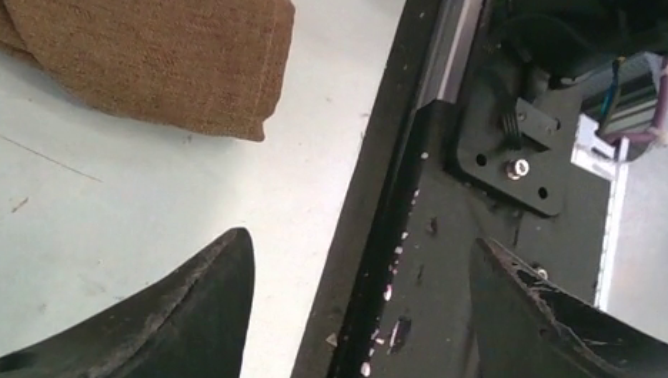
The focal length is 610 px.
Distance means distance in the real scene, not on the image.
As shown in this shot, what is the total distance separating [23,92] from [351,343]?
15.9cm

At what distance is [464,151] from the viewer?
0.942 feet

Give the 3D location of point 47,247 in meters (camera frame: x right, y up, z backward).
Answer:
(-0.099, -0.020, -0.217)

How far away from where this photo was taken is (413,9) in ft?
1.01

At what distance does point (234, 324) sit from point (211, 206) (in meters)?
0.12

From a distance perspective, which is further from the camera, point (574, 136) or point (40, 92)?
point (574, 136)

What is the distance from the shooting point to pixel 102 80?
0.21 metres

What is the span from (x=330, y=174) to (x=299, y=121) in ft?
0.09

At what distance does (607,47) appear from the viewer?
0.907 ft

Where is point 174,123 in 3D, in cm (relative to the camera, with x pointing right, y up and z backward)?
(-5.7, 2.4, -22.6)

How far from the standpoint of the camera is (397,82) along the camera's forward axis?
11.80 inches

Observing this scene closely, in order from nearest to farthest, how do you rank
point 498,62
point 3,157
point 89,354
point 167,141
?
point 89,354 < point 3,157 < point 167,141 < point 498,62

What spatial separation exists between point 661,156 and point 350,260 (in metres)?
0.22

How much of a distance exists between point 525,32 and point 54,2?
0.21 m

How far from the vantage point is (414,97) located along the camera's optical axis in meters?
0.31

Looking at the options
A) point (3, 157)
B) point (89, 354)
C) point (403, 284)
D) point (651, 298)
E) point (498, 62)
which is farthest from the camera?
point (651, 298)

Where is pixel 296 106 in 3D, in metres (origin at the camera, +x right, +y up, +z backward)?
(-0.016, 0.036, -0.267)

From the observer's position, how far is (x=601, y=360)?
2.97 inches

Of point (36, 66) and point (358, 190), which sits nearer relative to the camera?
point (36, 66)

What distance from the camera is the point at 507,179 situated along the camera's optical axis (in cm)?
29.6

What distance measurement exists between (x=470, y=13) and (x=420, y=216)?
0.11m

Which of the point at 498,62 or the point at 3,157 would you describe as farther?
the point at 498,62

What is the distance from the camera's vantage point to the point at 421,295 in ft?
0.89
